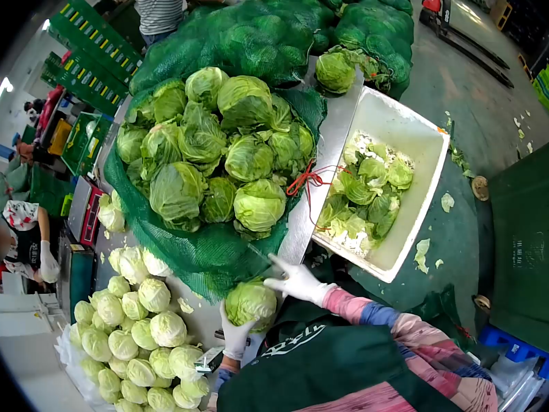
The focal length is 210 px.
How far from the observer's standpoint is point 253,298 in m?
0.456

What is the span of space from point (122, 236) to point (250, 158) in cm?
70.9

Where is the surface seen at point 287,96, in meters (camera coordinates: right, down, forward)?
(0.039, -0.357, 0.622)

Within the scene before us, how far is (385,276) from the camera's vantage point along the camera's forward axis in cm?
59.9

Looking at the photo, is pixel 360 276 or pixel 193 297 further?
pixel 360 276

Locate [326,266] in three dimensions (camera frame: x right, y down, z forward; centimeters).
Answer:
(32.9, 38.1, 126.6)

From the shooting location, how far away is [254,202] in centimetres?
48.3

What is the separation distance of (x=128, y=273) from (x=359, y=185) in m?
1.049

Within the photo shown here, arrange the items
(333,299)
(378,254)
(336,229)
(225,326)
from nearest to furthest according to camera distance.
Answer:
(333,299) < (225,326) < (378,254) < (336,229)

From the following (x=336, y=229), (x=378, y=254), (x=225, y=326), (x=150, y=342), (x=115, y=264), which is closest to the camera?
(x=225, y=326)

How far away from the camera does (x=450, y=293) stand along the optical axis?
1.038m

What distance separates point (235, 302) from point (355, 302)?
0.274m

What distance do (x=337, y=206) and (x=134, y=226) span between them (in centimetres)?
84.5

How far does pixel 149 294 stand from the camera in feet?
1.790

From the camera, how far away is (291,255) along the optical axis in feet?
1.896

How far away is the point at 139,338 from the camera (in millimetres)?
508

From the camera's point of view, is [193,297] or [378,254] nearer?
[193,297]

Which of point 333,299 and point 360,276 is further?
point 360,276

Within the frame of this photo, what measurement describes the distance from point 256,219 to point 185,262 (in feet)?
0.655

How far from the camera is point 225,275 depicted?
0.522 metres

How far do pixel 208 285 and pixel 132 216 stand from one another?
0.287 m

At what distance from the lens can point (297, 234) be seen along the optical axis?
0.594 m

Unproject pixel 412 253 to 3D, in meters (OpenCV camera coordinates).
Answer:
(0.926, 0.320, 1.171)
